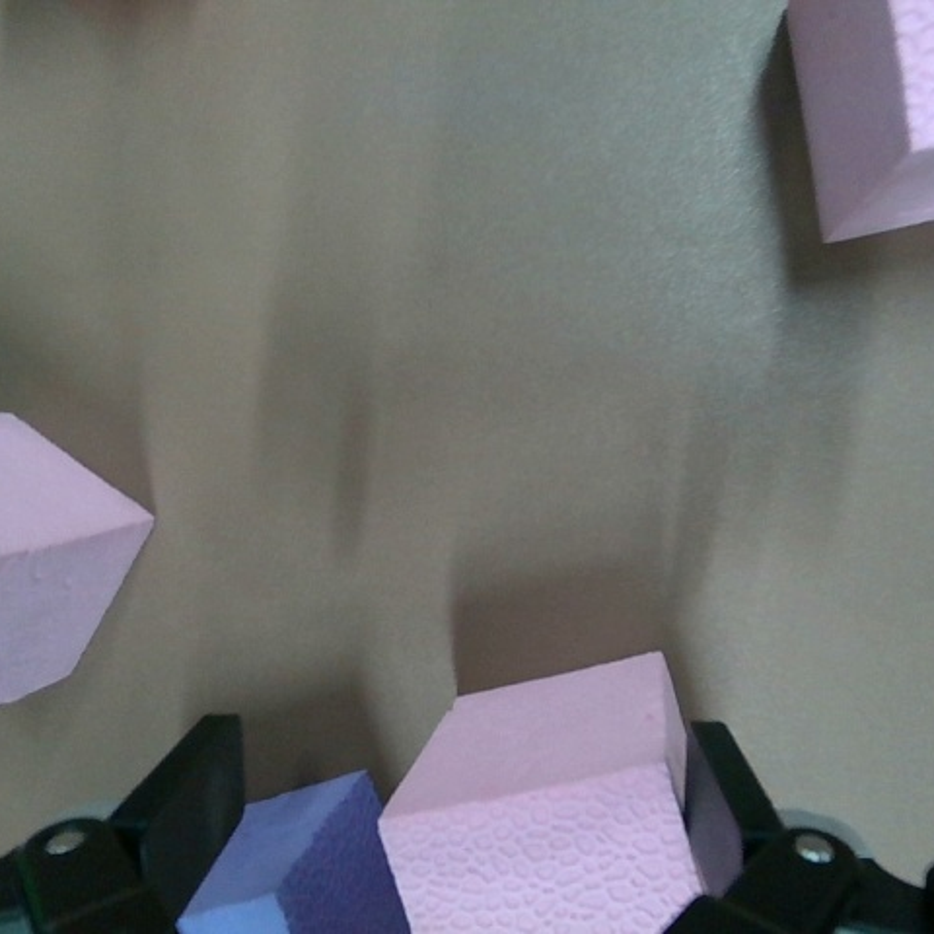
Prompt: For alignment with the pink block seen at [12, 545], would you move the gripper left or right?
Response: I'm going with left.

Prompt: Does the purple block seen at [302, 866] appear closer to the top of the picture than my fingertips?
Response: No.

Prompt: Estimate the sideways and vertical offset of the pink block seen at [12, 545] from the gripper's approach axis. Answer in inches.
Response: The gripper should go 4.3 in left and 1.7 in up.

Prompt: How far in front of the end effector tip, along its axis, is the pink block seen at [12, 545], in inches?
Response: It's 0.7 in.

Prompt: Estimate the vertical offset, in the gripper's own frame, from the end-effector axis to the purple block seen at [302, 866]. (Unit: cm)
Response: Move the gripper 3.3 cm down.

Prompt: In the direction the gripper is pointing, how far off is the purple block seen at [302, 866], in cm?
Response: 1.3 cm forward.

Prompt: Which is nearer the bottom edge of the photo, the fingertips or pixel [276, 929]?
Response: Pixel [276, 929] is nearer the bottom of the photo than the fingertips.

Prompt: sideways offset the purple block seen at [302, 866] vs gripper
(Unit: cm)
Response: 4.0 cm left, approximately.

